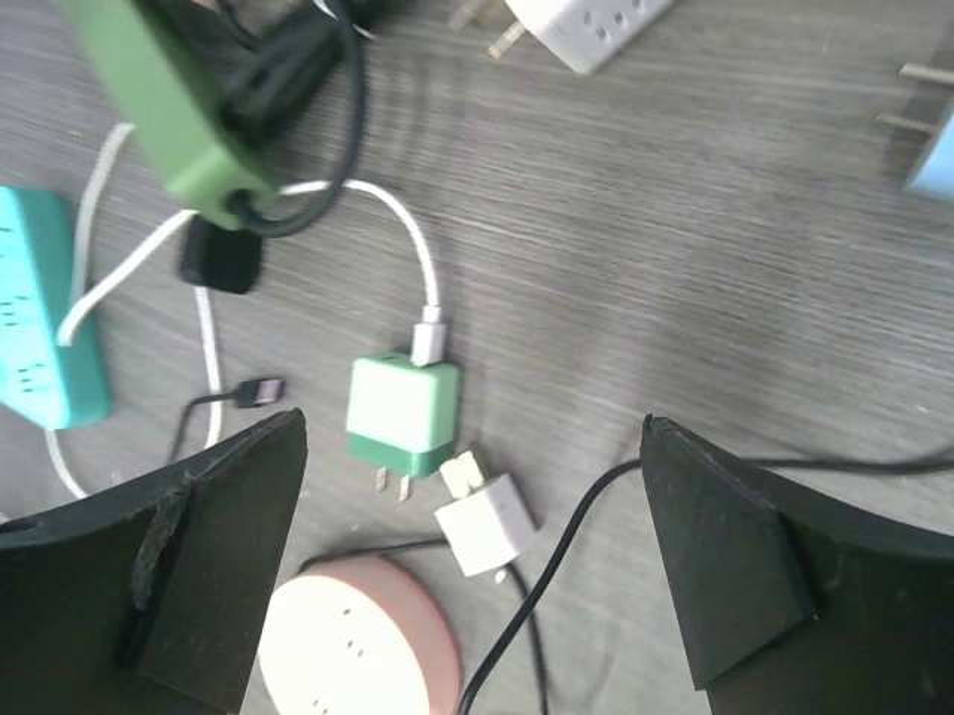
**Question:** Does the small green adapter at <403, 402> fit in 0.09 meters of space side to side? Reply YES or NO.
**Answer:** YES

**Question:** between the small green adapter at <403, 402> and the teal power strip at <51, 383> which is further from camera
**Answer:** It's the teal power strip.

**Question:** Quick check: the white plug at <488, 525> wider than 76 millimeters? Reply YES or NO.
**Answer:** NO

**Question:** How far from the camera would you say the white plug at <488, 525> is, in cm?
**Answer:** It's 22.5 centimeters away.

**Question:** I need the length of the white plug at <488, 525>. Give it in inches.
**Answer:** About 1.9 inches, I think.

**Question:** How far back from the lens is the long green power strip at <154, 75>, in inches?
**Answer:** That's 9.0 inches.

